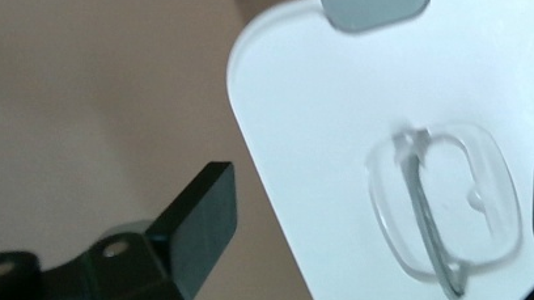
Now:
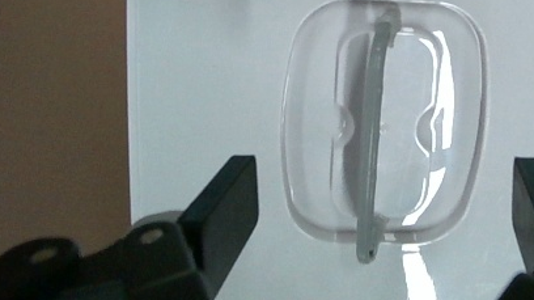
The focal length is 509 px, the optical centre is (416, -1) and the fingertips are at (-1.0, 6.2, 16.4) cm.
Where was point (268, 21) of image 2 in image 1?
[345, 166]
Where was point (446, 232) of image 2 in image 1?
[514, 261]
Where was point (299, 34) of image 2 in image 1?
[367, 166]
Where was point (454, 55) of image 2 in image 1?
[476, 147]
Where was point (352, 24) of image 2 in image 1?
[399, 149]
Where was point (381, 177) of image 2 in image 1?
[456, 236]
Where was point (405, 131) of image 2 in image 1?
[461, 205]
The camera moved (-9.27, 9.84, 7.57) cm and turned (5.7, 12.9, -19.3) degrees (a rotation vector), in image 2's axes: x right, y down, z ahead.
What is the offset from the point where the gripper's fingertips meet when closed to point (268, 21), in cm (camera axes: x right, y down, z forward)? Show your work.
Match in image 1: (345, 166)
Lens distortion: small
Without the rotation = (345, 166) rotated by (-5.7, -12.9, 19.3) degrees = (151, 181)
Shift in y = 181 - 21 = 160 px
Pixels from centre = 181 - (-1) = 182 px
Depth = (focal length × move down - pixels from centre × move ahead) / shift = (509 × 9.84 - 182 × 7.57) / 160 = (5008.56 - 1377.74) / 160 = 3630.82 / 160 = 22.7 cm
Right of the camera = (x - centre x) × depth / focal length = (268 - 416) × 22.7 / 509 = -6.6 cm
Down from the camera = (y - centre y) × depth / focal length = (21 - (-1)) × 22.7 / 509 = 1.0 cm
From the fingertips = (right, down, depth) - fingertips = (-6.6, 1.0, 22.7) - (-1.0, 6.2, 16.4) = (-5.6, -5.2, 6.3) cm
Between the fingers? no
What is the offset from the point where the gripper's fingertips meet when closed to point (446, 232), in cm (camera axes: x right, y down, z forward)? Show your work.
Match in image 1: (514, 261)
Lens distortion: small
Without the rotation = (514, 261) rotated by (-5.7, -12.9, 19.3) degrees = (296, 328)
Shift in x = 296 - 446 = -150 px
Pixels from centre = 296 - 416 = -120 px
Depth = (focal length × move right - pixels from centre × move ahead) / shift = (509 × (-9.27) - (-120) × 7.57) / (-150) = (-4718.43 - (-908.4)) / (-150) = -3810.03 / (-150) = 25.4 cm
Right of the camera = (x - centre x) × depth / focal length = (446 - 416) × 25.4 / 509 = 1.5 cm
Down from the camera = (y - centre y) × depth / focal length = (232 - (-1)) × 25.4 / 509 = 11.6 cm
From the fingertips = (right, down, depth) - fingertips = (1.5, 11.6, 25.4) - (-1.0, 6.2, 16.4) = (2.5, 5.4, 9.0) cm
Between the fingers? no
